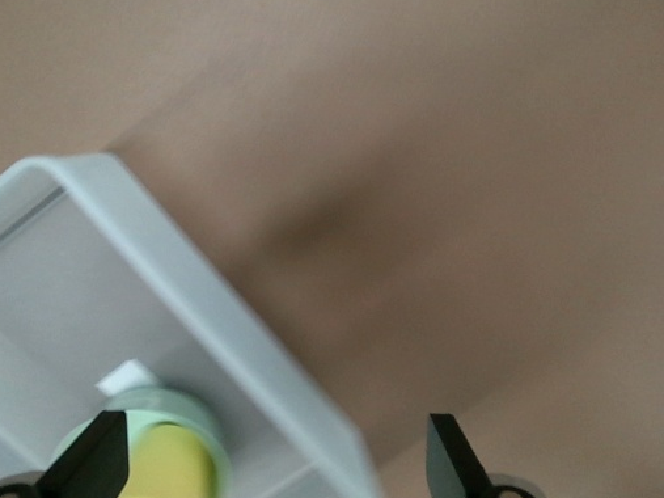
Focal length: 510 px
Prompt: Say the depth of point (402, 350). Answer in a sentence.
Response: The camera sees point (402, 350) at a depth of 39.7 centimeters.

Prompt: Say the depth of the pale green bowl at (203, 422). Answer in a sentence.
Response: The camera sees the pale green bowl at (203, 422) at a depth of 37.0 centimeters.

Prompt: Say the depth of point (257, 307). Answer in a sentence.
Response: The camera sees point (257, 307) at a depth of 37.5 centimeters.

Prompt: Say the depth of point (481, 372). Answer in a sentence.
Response: The camera sees point (481, 372) at a depth of 41.1 centimeters.

Prompt: Say the depth of point (591, 388). Answer in a sentence.
Response: The camera sees point (591, 388) at a depth of 42.9 centimeters.

Prompt: Say the depth of point (91, 485). Answer in a sentence.
Response: The camera sees point (91, 485) at a depth of 12.5 centimeters.

